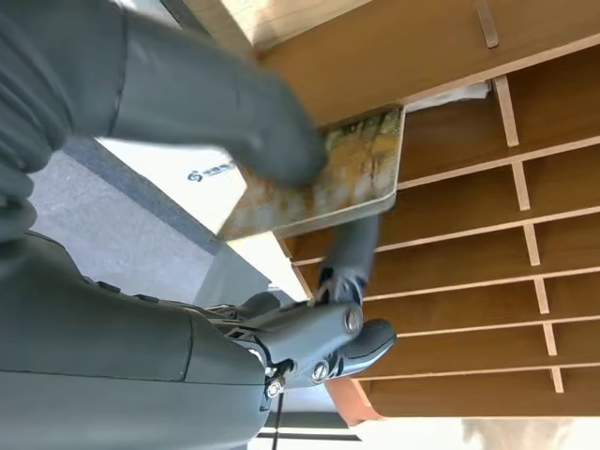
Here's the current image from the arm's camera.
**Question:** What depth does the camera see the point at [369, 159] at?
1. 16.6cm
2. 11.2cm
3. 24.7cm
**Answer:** 2

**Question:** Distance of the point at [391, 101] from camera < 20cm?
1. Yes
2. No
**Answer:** 1

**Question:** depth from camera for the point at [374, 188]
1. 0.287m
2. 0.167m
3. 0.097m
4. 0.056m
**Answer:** 3

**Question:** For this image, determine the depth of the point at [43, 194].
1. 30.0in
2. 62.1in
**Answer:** 2

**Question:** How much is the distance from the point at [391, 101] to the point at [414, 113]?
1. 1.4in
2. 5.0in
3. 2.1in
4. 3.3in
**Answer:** 1

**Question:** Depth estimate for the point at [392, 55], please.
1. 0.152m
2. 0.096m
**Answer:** 1

